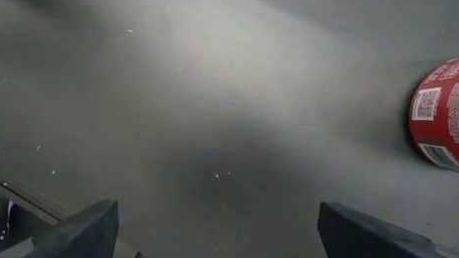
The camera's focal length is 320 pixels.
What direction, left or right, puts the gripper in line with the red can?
right
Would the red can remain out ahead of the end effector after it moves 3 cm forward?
yes
